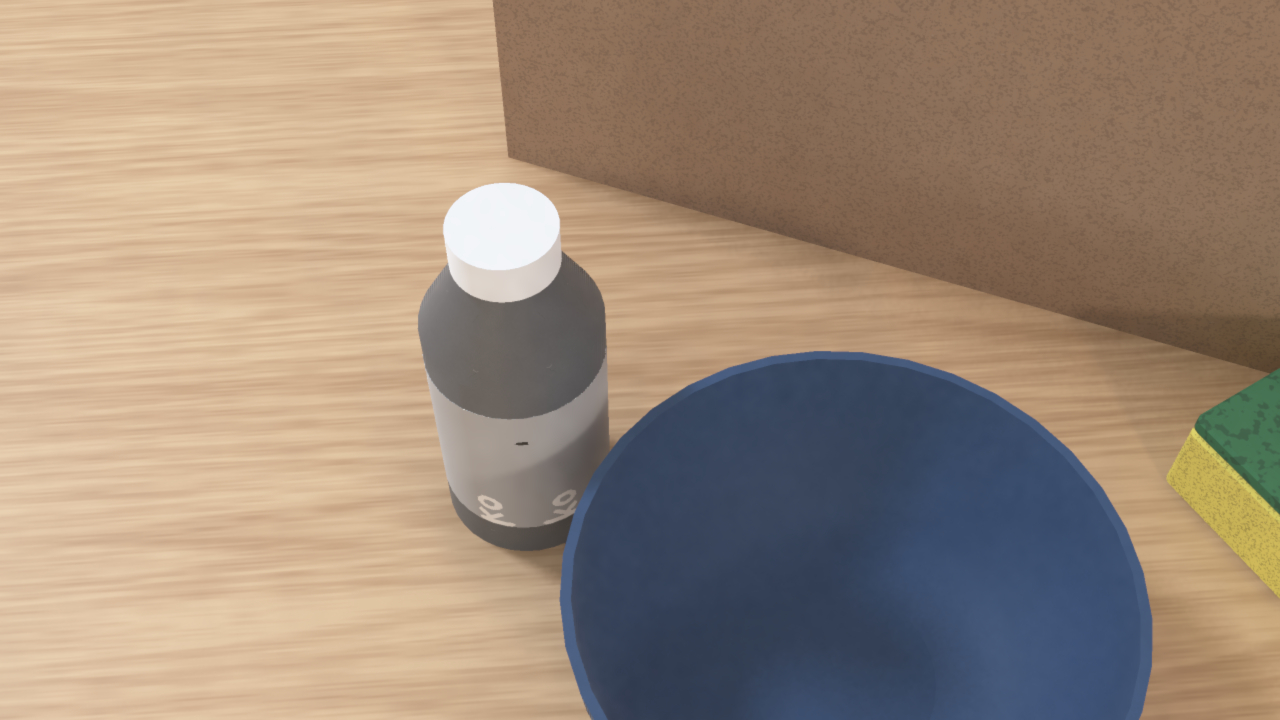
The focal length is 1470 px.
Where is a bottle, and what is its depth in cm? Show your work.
Location: (515, 368)
Edge pixels: (426, 370), (606, 363)
Apparent span = √((606 − 426)² + (370 − 363)²) = 180 px
Real span ≈ 5.0 cm
Depth = focal length × real span / apparent span = 1470 × 5.0 / 180 = 40.8 cm
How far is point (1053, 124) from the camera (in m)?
0.457
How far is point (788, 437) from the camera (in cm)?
45.2
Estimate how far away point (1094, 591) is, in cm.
41.1
